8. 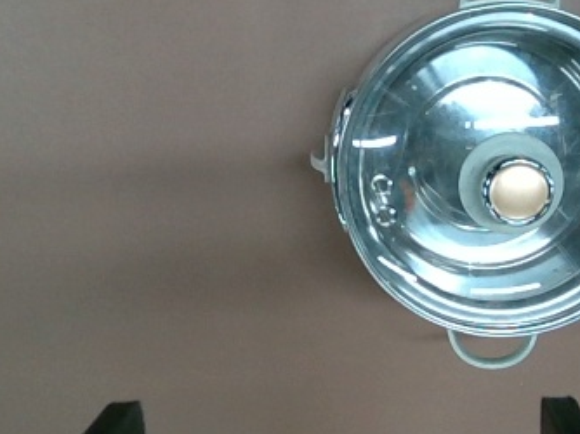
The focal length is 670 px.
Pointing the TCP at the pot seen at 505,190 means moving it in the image up.
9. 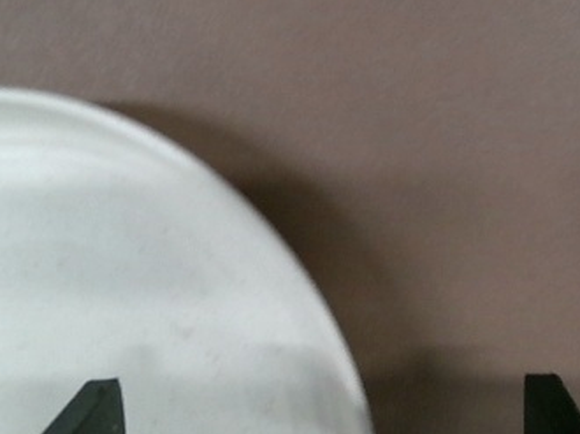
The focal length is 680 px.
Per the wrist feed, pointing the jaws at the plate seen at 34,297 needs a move up.
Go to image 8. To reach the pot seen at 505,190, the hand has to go right.
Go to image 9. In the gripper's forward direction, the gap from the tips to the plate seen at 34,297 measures 1in.
